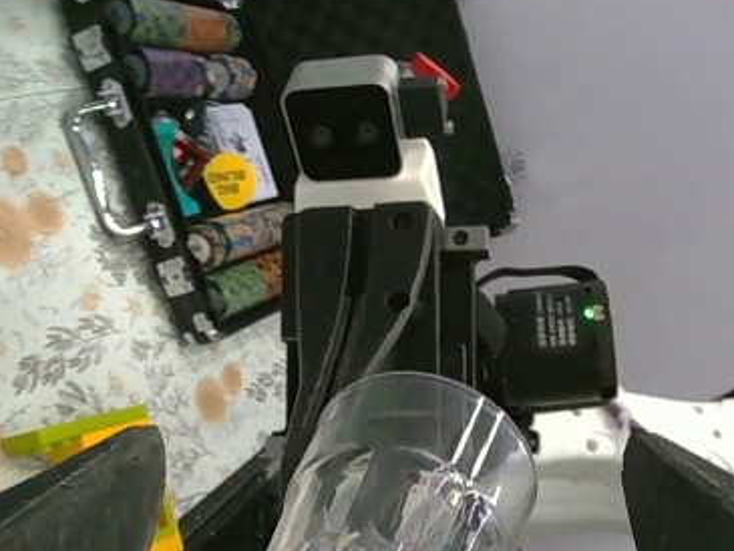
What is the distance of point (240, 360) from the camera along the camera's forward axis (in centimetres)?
71.5

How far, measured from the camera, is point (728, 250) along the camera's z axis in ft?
2.476

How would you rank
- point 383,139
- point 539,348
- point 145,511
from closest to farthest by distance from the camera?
point 145,511
point 383,139
point 539,348

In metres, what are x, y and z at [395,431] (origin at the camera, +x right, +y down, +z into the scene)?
(0.007, 0.037, 0.184)

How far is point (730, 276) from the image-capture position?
75.9 cm

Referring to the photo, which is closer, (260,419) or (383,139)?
(383,139)

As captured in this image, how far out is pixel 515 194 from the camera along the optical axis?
2.644ft

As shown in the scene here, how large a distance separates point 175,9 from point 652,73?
431mm

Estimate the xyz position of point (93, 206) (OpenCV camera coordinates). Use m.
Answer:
(-0.203, -0.050, 0.601)

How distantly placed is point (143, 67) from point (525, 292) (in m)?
0.401

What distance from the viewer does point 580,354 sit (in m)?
0.346

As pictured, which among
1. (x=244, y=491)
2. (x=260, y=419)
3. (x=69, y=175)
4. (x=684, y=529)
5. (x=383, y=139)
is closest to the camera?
(x=684, y=529)

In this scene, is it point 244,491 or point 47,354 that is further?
point 244,491

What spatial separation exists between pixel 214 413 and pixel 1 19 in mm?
330

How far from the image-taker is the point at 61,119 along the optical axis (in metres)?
0.596

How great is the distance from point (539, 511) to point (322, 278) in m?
0.350

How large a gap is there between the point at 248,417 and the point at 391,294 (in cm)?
46.8

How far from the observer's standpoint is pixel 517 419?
38.4 cm

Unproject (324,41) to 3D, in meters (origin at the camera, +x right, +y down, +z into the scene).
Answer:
(-0.040, -0.226, 0.792)

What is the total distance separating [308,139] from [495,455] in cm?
16.6

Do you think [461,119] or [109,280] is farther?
[461,119]

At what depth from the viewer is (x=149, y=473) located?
0.457 ft

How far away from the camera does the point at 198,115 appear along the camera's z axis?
28.09 inches
